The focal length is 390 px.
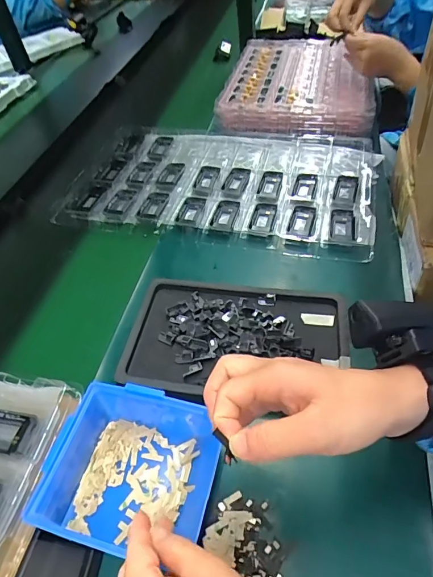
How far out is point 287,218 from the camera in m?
0.61

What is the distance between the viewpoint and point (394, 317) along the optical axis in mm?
269

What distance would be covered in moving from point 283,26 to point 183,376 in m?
1.21

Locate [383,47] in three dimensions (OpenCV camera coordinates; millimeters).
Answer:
(323, -465, 757)

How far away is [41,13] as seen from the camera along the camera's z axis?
1.48 meters

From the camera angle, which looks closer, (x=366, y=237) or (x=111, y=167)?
(x=366, y=237)

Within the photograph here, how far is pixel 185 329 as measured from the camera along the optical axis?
1.518 feet

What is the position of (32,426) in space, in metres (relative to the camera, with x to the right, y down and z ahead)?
(-0.169, 0.127, 0.359)

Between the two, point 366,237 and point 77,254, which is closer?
point 366,237

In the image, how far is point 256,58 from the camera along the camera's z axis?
920 mm

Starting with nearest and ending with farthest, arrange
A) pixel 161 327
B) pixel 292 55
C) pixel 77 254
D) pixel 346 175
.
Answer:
pixel 161 327
pixel 77 254
pixel 346 175
pixel 292 55

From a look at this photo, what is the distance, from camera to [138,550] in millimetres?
237

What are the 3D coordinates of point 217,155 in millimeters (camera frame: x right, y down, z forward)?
(2, -250, 739)

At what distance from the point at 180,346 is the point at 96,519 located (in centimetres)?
18.5

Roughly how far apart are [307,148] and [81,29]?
3.722 feet

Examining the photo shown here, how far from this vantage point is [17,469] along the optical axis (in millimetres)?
330

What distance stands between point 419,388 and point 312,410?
7.5 cm

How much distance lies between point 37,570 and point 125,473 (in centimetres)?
9.6

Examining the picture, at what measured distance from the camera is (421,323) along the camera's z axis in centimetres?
27.3

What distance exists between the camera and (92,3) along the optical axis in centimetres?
157.5

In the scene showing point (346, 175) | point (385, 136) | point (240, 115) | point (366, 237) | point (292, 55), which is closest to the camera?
point (366, 237)

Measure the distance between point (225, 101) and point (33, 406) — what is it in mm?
653
